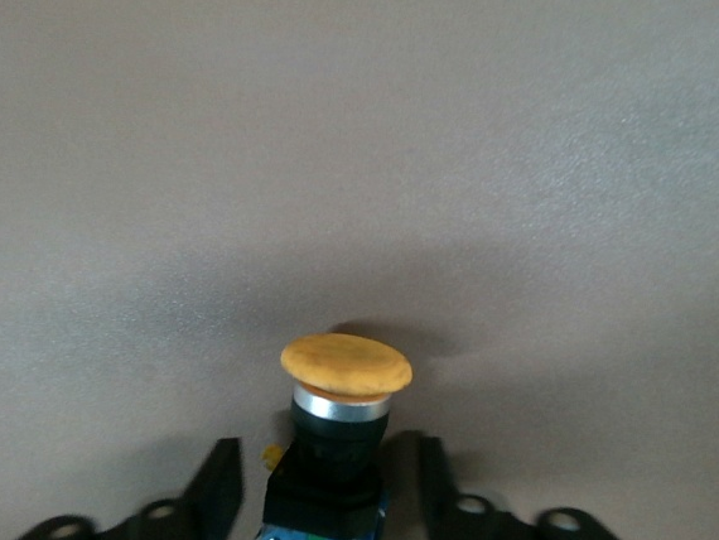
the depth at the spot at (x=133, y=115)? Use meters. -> ~0.173 m
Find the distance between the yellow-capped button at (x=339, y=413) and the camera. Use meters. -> ~0.136 m
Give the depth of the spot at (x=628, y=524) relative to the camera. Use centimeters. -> ~15.2 cm
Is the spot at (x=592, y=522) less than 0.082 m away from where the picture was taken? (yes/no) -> no
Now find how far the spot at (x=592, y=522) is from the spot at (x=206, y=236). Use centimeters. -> ~14.0 cm
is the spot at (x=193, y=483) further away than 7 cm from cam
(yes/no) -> yes
